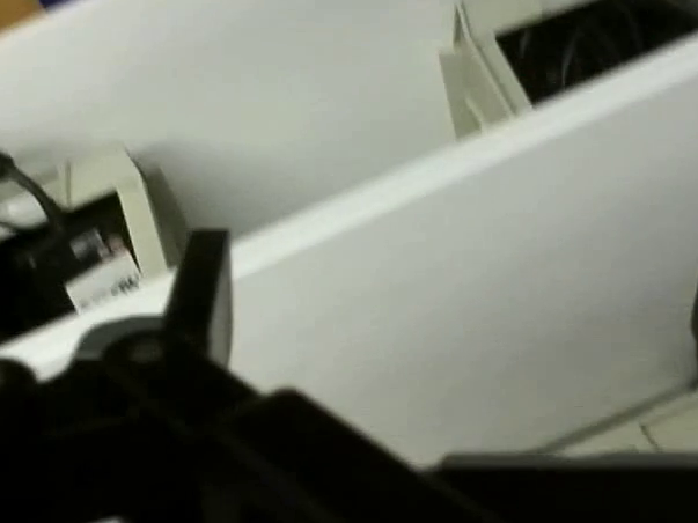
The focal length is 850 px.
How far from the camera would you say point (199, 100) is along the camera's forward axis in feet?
1.960

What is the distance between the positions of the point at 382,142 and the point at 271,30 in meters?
0.133

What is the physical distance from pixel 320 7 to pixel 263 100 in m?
0.079

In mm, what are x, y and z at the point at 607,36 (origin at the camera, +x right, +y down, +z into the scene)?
(173, -151, 570)

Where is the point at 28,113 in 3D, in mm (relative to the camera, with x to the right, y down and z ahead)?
(-224, -103, 582)

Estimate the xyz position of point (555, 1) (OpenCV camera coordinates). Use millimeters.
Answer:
(136, -172, 560)

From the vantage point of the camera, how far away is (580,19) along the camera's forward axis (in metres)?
0.571

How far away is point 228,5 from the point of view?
0.557m

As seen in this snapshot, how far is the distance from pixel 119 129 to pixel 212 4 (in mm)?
117

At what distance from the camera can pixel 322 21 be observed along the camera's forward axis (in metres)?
0.583

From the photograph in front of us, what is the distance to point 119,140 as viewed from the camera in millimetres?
610

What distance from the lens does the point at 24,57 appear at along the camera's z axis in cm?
55.1

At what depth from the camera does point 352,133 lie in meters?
0.648

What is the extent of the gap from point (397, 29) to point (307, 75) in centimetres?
7.2

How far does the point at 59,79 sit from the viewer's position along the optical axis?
56.6 cm

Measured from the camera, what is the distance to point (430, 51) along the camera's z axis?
0.621m

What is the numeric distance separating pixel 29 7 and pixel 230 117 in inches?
6.55

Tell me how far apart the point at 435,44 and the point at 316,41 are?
0.091 metres
